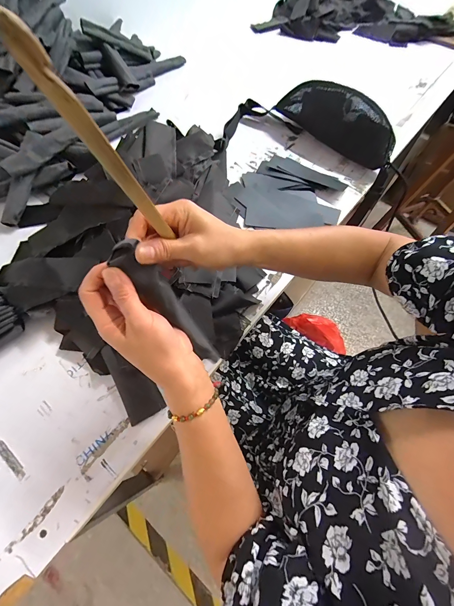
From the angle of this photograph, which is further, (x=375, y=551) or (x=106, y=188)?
(x=106, y=188)

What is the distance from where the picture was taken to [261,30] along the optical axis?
0.903m

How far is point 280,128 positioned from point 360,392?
644 mm

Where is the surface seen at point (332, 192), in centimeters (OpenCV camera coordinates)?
(21.6, -22.7, 56.8)

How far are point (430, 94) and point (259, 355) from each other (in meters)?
0.859

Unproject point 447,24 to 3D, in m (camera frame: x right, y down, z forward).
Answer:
(0.658, -0.832, 0.827)

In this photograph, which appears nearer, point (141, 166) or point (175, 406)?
point (175, 406)

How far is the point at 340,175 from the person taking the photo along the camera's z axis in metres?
0.604

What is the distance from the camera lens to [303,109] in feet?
2.105

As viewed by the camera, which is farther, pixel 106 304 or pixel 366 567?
pixel 106 304

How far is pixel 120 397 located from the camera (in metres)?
0.395

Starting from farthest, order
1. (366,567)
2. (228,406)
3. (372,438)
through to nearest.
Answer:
(228,406) > (372,438) > (366,567)

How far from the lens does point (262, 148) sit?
25.26 inches

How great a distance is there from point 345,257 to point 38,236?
49.6 cm

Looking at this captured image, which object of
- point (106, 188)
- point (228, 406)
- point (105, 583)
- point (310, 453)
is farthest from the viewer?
point (105, 583)

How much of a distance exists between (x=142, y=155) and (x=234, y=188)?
0.187m

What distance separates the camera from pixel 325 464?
0.268 meters

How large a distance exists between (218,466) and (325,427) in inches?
4.85

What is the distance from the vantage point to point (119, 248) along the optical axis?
0.830 feet

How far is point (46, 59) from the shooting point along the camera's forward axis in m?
0.123

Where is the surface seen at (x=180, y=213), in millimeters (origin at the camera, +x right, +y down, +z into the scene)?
(-45, -87, 268)

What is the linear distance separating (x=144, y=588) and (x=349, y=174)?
1.327 metres

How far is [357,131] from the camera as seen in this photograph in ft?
1.962
